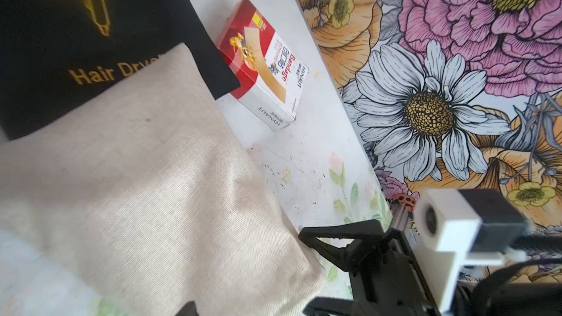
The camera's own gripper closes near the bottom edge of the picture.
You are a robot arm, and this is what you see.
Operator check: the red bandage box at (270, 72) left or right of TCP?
left
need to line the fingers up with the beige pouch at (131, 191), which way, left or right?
left
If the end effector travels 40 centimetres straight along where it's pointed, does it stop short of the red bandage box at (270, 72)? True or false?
False.
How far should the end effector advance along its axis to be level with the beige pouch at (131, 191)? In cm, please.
7.7
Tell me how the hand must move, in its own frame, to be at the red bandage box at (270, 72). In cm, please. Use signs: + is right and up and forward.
(-1.1, 8.2, 28.7)
